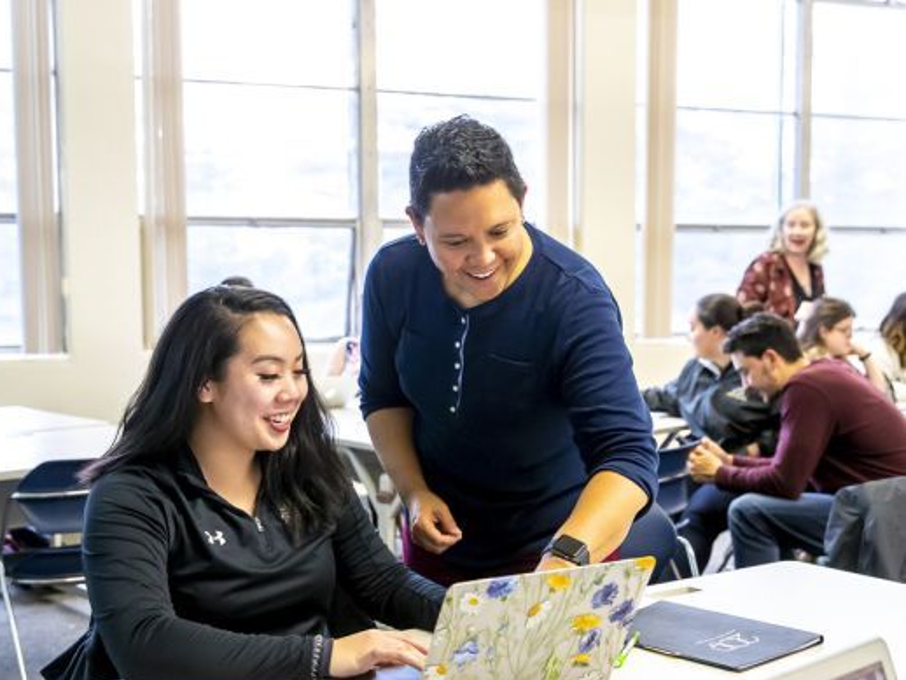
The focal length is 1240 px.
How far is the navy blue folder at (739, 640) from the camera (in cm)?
199.3
